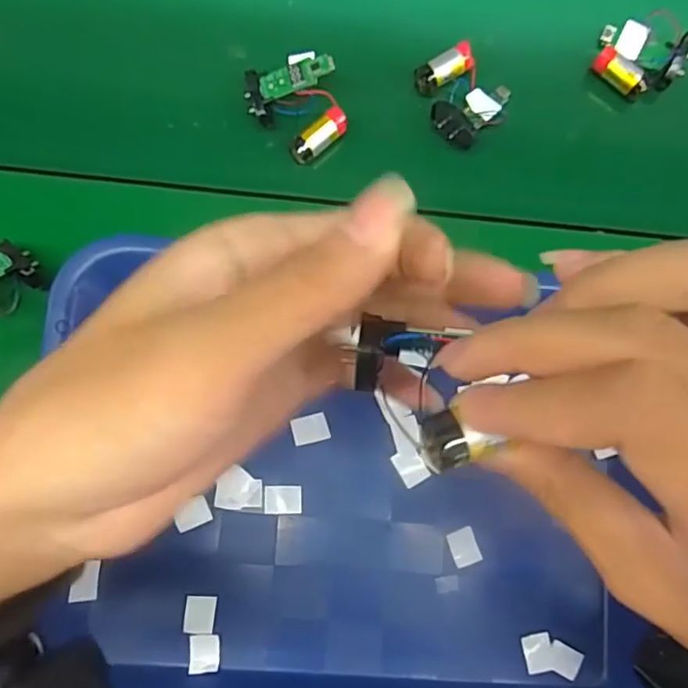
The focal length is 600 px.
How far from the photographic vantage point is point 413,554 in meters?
0.320

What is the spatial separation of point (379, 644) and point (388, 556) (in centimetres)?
4.7

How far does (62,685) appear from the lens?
6.29 inches

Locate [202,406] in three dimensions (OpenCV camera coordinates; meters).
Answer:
(-0.031, 0.014, 0.133)

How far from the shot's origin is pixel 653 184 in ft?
1.346

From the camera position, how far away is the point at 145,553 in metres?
0.317

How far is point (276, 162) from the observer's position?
15.40 inches

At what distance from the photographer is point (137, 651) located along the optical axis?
302 millimetres

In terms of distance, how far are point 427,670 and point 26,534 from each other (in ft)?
0.769

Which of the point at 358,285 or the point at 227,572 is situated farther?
the point at 227,572

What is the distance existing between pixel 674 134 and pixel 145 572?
42.2cm

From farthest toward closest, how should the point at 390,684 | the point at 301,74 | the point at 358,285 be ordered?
the point at 301,74, the point at 390,684, the point at 358,285

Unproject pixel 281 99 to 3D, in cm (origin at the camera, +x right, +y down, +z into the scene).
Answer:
(-3.6, -14.0, 36.7)

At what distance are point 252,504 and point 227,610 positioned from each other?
5.8 cm

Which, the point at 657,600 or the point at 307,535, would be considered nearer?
the point at 657,600

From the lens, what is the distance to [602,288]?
0.467 ft

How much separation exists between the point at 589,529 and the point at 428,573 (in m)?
0.185

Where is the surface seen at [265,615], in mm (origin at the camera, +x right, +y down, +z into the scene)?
(-42, 147, 312)

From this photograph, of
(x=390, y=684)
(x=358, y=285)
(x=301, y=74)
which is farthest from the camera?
(x=301, y=74)

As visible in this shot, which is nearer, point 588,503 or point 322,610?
point 588,503

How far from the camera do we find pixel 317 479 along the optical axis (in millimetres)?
328

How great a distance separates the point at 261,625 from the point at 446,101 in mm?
324

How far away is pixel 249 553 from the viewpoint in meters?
0.318
